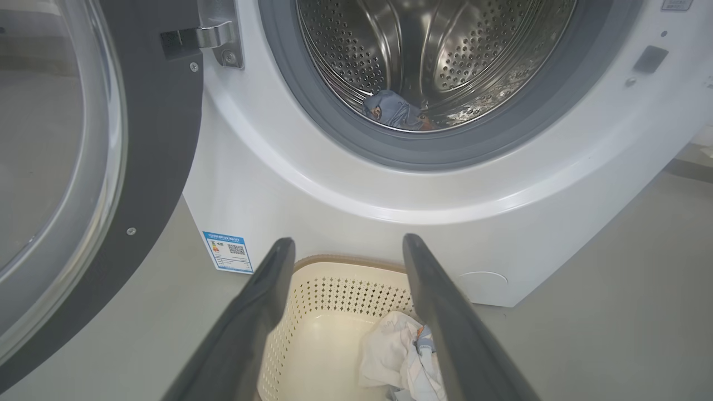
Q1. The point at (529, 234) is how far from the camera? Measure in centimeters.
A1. Somewhere near 39.4 centimeters.

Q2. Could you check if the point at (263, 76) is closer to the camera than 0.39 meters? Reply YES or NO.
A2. YES

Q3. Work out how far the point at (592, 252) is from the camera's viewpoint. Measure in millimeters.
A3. Roughly 700 millimeters from the viewpoint.

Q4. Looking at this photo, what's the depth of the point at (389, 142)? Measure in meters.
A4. Depth: 0.341 meters.

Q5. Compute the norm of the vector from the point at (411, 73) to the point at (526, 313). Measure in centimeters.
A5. My estimate is 53.6 centimeters.

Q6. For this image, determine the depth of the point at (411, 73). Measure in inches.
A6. Somewhere near 22.1 inches.

